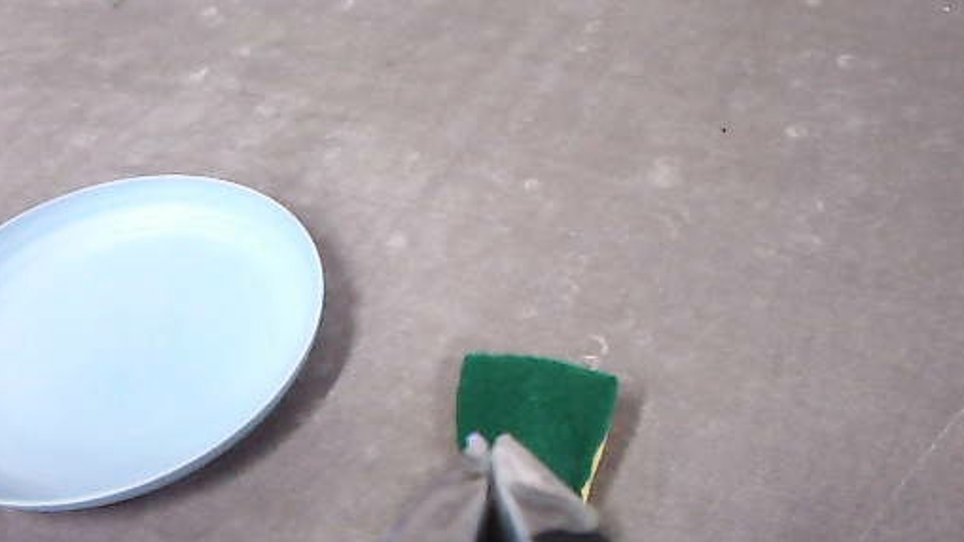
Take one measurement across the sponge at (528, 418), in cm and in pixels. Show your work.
Real size ≈ 6.3 cm
Endpoints: (458, 401), (607, 439)
Apparent size = √((607 − 458)² + (439 − 401)²) = 154 px
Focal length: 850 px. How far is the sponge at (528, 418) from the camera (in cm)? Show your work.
Distance from the camera = focal length × real size ÷ apparent size = 850 × 6.3 ÷ 154 = 34.8 cm
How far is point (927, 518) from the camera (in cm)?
34.0
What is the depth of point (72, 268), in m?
0.446
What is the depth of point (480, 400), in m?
0.350
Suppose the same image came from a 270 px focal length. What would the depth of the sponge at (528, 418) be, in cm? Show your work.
Distance from the camera = focal length × real size ÷ apparent size = 270 × 6.3 ÷ 154 = 11.0 cm
